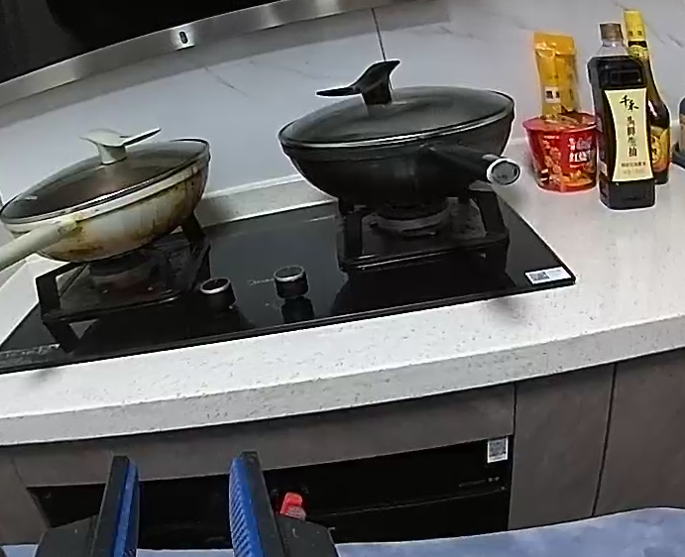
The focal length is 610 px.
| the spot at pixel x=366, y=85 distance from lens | 30 inches |
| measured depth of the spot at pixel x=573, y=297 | 26 inches |
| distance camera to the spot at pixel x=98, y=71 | 38 inches |
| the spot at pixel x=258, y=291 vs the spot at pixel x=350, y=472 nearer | the spot at pixel x=350, y=472 |
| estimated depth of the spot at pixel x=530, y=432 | 26 inches |
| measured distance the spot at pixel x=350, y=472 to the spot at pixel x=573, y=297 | 12 inches |
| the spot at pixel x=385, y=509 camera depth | 27 inches |
